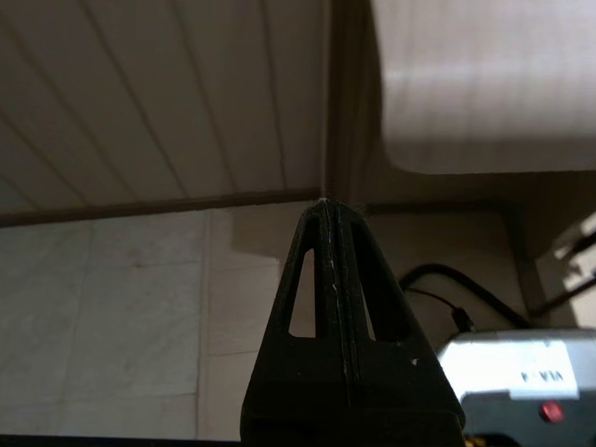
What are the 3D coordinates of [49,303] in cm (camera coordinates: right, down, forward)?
(-62.8, 20.3, 101.1)

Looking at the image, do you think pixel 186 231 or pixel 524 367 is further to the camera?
pixel 186 231

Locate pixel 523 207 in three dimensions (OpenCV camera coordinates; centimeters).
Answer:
(59.1, -4.4, 105.8)

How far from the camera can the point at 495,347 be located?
0.64 meters

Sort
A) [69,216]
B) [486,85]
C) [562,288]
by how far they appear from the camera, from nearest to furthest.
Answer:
[486,85], [562,288], [69,216]

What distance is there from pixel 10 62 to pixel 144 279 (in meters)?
0.55

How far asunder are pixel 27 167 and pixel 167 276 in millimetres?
406

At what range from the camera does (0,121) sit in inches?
30.53

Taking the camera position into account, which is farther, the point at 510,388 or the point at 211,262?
the point at 211,262

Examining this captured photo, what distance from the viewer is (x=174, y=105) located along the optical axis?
0.77 metres

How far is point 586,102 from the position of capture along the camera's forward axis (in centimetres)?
22.4

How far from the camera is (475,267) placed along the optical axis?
3.301 ft

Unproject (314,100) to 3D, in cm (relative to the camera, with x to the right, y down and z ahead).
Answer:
(3.1, -23.6, 77.9)

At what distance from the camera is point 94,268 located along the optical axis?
1044 mm

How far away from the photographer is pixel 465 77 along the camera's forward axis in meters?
0.22

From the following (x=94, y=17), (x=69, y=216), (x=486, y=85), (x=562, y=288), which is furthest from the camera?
(x=69, y=216)

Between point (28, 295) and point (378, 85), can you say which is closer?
point (378, 85)

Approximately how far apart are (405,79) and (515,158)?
0.09 metres

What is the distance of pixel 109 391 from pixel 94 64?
27.27 inches

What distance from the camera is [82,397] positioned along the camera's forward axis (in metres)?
0.90

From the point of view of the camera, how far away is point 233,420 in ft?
2.82

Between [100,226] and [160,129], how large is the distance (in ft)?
1.37

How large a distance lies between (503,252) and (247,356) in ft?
2.25
